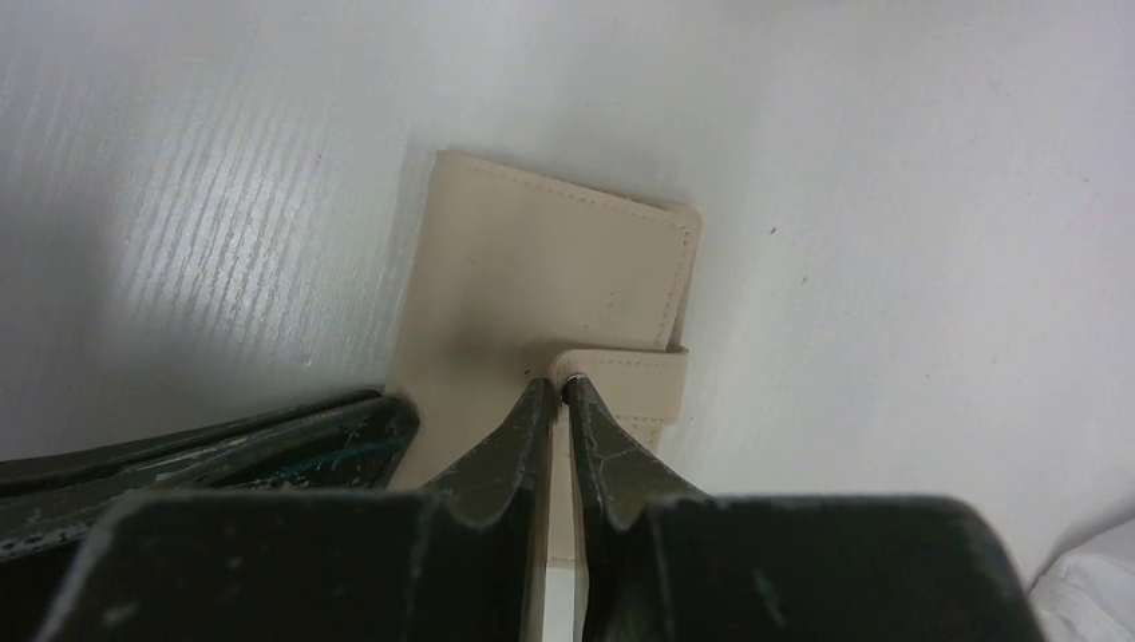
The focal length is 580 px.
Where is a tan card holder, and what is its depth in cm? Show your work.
Location: (553, 261)
Endpoints: (403, 316), (684, 376)
Apparent size = √((684 − 403)² + (376 − 316)²) = 287 px
Physical size ≈ 8.0 cm
Depth = focal length × physical size / apparent size = 580 × 8.0 / 287 = 16.2 cm
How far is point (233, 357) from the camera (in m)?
0.147
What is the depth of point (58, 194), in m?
0.132
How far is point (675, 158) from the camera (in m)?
0.172
